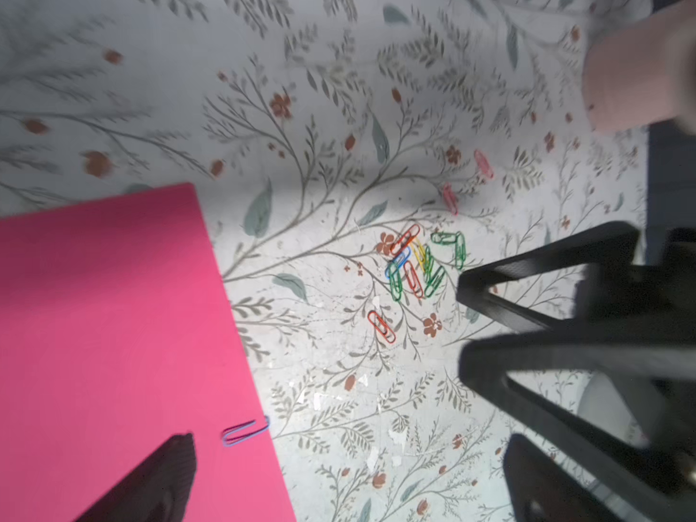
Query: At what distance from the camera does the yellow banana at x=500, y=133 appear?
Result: I'd need a view that shows the yellow banana, and this one doesn't.
Query: What's the range from the camera to point x=168, y=124?
Result: 16.2 centimetres.
Query: Find which of point x=667, y=435 and point x=564, y=123 lies farther from the camera.
Result: Point x=564, y=123.
Query: Where in the image can you see a blue paperclip?
Result: x=245, y=430
